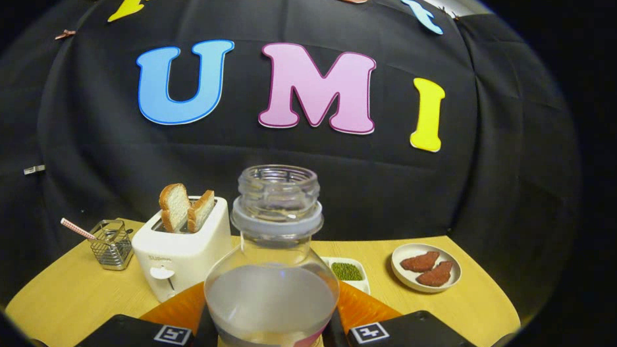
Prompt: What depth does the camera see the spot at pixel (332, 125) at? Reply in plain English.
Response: Estimated at 620 mm.

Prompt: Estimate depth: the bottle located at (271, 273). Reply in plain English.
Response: Depth: 84 mm.

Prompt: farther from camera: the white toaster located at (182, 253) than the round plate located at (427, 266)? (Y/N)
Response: N

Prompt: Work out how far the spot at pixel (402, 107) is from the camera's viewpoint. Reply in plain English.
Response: The spot at pixel (402, 107) sits about 664 mm away.

